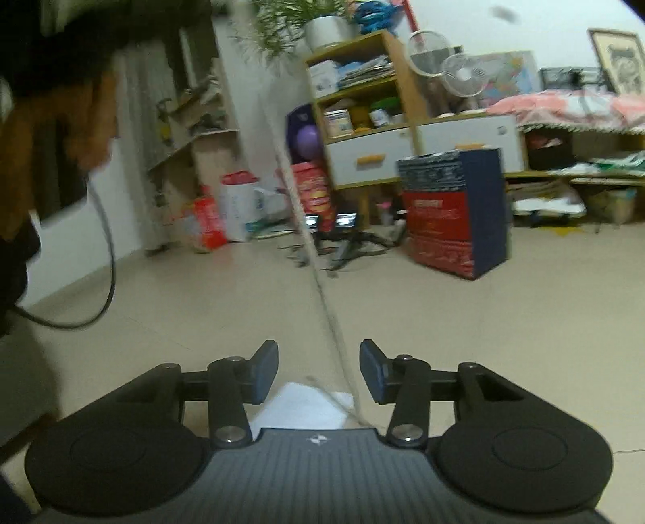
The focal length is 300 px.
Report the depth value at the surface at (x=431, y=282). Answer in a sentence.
It's 71.8 centimetres away.
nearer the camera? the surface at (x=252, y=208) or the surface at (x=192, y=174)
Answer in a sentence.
The surface at (x=252, y=208) is closest.
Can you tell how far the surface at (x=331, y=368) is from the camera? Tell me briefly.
Somewhere near 51.9 centimetres.
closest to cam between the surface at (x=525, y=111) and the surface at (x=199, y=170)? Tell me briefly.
Looks like the surface at (x=525, y=111).
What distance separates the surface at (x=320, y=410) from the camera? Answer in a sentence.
I'd estimate 42.8 centimetres.
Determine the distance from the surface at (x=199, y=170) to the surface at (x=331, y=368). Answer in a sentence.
It's about 163.5 centimetres.
